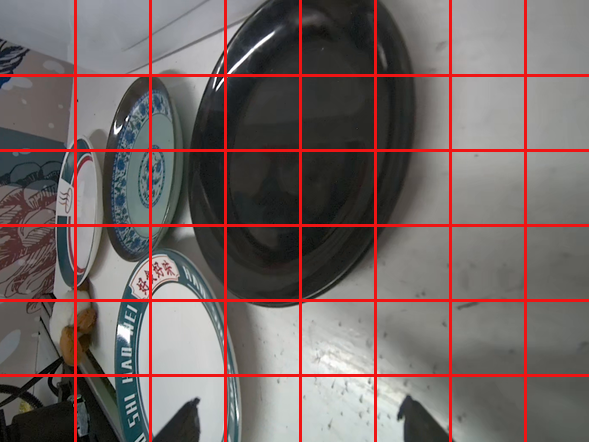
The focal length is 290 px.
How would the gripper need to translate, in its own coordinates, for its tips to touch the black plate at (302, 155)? right by 2 millimetres, up by 62 millimetres, forward by 92 millimetres
